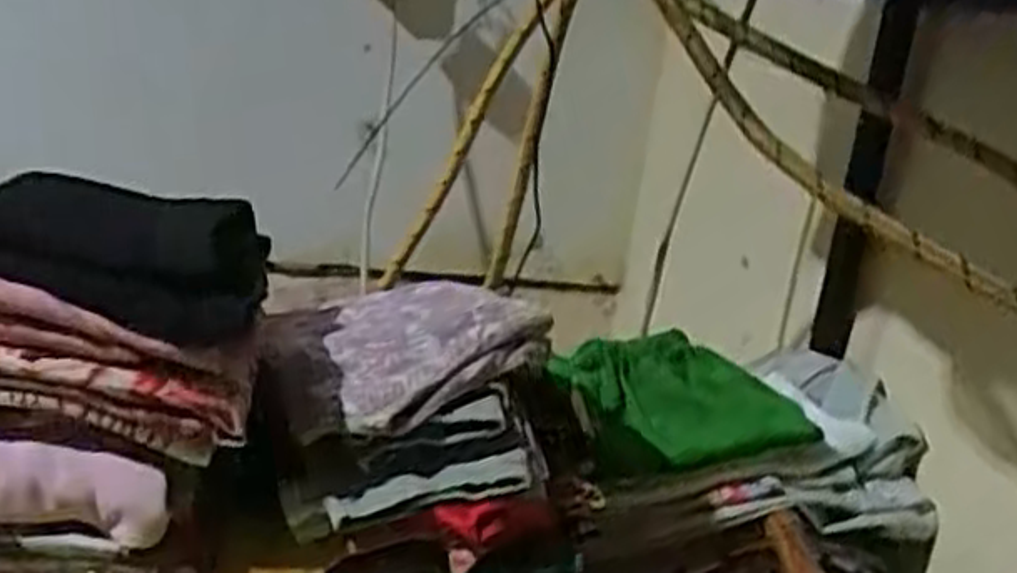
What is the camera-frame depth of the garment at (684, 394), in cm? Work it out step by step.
Edges: (590, 453), (814, 423)
True size parallel to the image plane ≈ 19.6 cm
Apparent size = √((814 - 590)² + (453 - 423)²) = 226 px
Focal length ≈ 1130 px
Distance from the camera = focal length × true size / apparent size = 1130 × 19.6 / 226 = 98.0 cm
